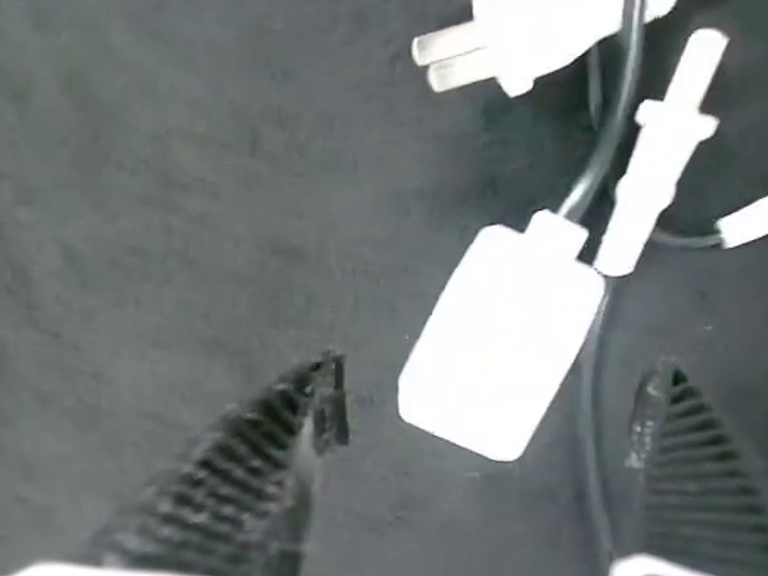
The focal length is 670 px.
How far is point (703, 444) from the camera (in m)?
0.099
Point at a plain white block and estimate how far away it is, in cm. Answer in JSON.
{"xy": [497, 339], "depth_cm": 14.8}
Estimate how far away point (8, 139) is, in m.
0.154
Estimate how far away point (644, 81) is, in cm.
14.8
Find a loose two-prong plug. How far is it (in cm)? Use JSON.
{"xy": [526, 34], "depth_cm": 13.3}
